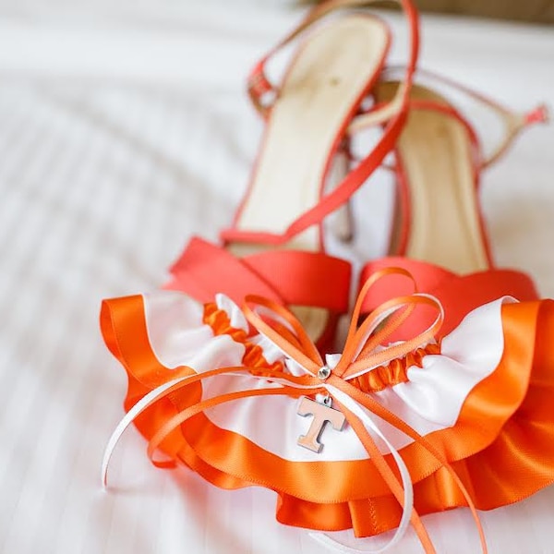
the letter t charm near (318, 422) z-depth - 403 millimetres
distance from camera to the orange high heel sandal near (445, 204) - 541 millimetres
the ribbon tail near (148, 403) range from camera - 397 millimetres
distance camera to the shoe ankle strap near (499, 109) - 538 millimetres
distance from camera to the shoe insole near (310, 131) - 566 millimetres
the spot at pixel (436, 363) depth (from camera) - 402 millimetres
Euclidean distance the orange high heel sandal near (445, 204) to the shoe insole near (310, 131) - 83 millimetres
